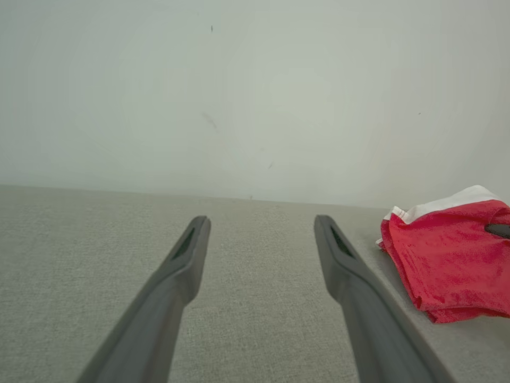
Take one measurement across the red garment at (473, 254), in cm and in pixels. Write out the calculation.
Real size ≈ 14.4 cm
Endpoints: (442, 199), (509, 317)
Apparent size = √((509 - 442)² + (317 - 199)²) = 136 px
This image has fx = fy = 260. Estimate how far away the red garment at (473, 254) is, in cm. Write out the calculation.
Distance = focal length × real size / apparent size = 260 × 14.4 / 136 = 27.5 cm
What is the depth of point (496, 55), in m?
0.675
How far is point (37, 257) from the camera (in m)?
0.226
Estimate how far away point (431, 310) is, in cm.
26.6
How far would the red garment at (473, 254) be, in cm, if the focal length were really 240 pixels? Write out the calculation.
Distance = focal length × real size / apparent size = 240 × 14.4 / 136 = 25.4 cm
